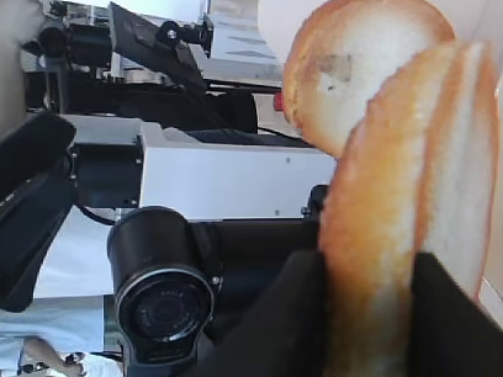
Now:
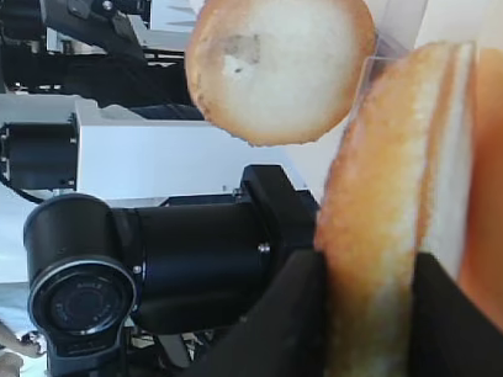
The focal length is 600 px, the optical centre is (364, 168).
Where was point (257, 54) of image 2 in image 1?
[348, 73]
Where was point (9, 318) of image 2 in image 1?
[54, 338]
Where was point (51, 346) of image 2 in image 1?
[132, 353]
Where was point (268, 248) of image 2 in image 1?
hidden
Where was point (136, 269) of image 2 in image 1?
[214, 280]
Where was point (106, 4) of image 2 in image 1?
[171, 33]
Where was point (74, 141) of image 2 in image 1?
[139, 161]
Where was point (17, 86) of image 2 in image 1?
[81, 111]
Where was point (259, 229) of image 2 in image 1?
hidden
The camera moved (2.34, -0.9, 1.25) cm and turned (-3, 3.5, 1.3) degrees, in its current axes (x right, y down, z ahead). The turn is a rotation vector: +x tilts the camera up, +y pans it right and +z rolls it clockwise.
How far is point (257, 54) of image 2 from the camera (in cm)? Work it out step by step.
In image 1: (348, 73)
Lens distortion: small
Corrected for the turn = (348, 73) rotated by (3, -3.5, -1.3) degrees = (308, 41)
Shift in x = 308 - 257 = 51 px
Pixels from centre = 308 - 364 = -56 px
Depth = (focal length * move right - pixels from centre * move ahead) / shift = (600 * 2.34 - (-56) * 1.25) / 51 = (1404 - (-70)) / 51 = 1474 / 51 = 28.9 cm
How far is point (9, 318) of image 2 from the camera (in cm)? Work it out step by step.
In image 1: (54, 338)
Lens distortion: small
Corrected for the turn = (54, 338) rotated by (3, -3.5, -1.3) degrees = (14, 317)
Shift in x = 14 - 9 = 5 px, too small to triangulate
Depth ~ 308.8 cm
